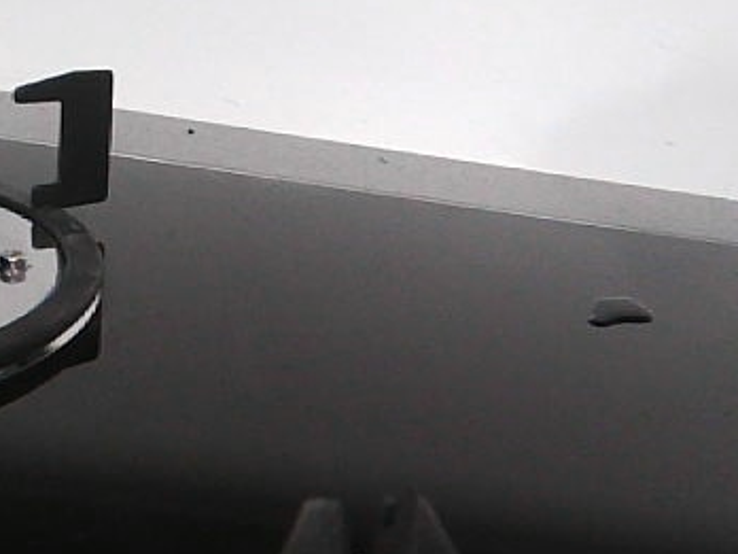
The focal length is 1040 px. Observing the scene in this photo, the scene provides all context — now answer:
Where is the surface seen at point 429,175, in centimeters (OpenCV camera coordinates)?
(3.1, -5.2, 53.6)

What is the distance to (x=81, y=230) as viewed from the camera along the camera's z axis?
373mm

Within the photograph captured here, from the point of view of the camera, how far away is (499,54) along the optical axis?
1.797ft

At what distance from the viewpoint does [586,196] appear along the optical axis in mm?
543

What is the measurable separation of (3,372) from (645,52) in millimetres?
384

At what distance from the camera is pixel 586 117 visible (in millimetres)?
562

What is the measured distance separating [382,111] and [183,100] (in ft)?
0.35

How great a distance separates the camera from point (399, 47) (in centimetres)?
54.6

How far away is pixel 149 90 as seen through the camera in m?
0.55

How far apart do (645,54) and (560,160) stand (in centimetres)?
7.0

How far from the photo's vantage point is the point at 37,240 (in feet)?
1.19

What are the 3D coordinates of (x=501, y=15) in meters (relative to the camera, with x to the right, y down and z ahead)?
(0.068, -0.134, 0.540)

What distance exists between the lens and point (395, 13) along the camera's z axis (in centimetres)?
53.9

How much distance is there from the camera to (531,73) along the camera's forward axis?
0.55 metres

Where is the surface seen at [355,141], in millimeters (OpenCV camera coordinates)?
(-7, -73, 565)

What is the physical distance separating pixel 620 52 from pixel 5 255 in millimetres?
342
